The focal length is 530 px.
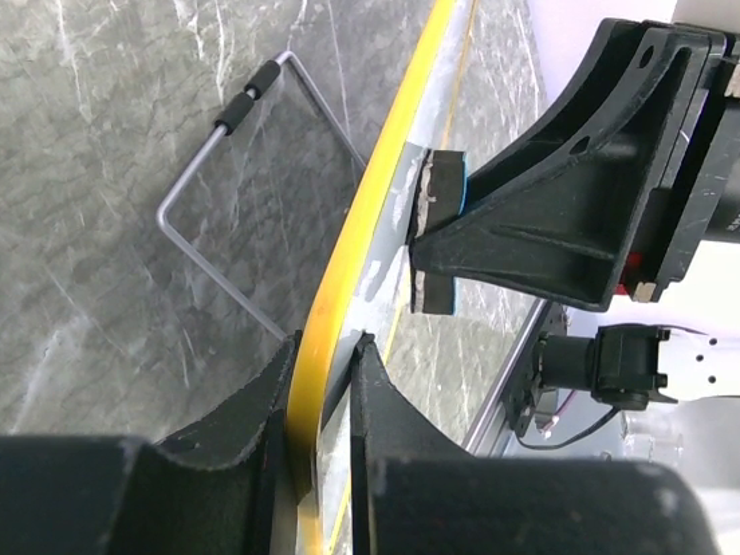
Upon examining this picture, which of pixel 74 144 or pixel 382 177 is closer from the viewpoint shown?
pixel 382 177

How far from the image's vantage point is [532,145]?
0.23 metres

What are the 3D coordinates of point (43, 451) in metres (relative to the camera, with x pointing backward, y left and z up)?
(-0.034, 0.022, -0.012)

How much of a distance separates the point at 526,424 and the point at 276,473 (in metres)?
0.58

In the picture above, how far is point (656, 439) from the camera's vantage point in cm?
110.6

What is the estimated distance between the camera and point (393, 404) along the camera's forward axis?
97mm

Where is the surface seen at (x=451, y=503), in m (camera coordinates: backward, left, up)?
(-0.033, -0.005, -0.014)

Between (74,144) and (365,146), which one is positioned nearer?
(74,144)

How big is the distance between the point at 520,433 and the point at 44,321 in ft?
1.69

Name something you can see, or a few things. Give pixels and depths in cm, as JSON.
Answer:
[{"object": "eraser", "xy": [440, 217], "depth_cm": 21.6}]

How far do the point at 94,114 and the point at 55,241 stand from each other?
2.34 inches

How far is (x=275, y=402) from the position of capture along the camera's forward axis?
0.10 meters

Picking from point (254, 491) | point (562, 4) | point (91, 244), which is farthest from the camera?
point (562, 4)

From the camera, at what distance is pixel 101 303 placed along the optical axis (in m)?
0.23

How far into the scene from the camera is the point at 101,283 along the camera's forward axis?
0.23 metres

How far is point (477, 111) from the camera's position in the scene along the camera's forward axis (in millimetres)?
532

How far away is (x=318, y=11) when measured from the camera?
34.4 cm

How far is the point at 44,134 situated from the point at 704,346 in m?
0.56
